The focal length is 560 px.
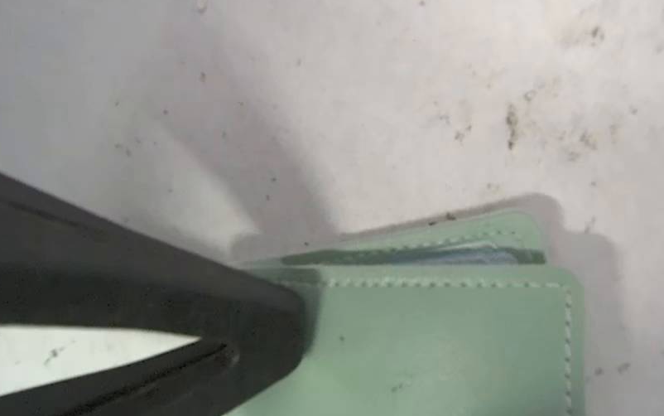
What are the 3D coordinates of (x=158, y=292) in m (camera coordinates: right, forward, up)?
(-0.027, 0.097, -0.013)

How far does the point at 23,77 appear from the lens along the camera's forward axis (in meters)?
0.16

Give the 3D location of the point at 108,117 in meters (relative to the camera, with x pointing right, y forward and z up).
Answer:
(-0.053, 0.149, 0.021)

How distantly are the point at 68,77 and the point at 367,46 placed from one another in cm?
8.0

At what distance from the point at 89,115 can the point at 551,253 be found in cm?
11.6

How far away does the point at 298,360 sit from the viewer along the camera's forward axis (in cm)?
11.8

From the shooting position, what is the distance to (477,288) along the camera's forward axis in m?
0.10

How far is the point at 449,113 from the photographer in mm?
112

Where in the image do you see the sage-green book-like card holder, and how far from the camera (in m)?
(418, 368), 0.107 m

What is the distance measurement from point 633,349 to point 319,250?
0.07 meters

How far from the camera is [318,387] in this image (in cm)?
11.8

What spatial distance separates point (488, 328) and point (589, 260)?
0.077 feet

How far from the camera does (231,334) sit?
0.11m

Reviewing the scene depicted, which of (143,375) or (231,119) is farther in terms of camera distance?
(231,119)

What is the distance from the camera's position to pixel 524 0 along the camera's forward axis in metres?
0.10

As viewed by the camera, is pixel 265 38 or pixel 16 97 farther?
pixel 16 97

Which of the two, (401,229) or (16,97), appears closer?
(401,229)

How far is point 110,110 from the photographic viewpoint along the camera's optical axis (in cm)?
14.9
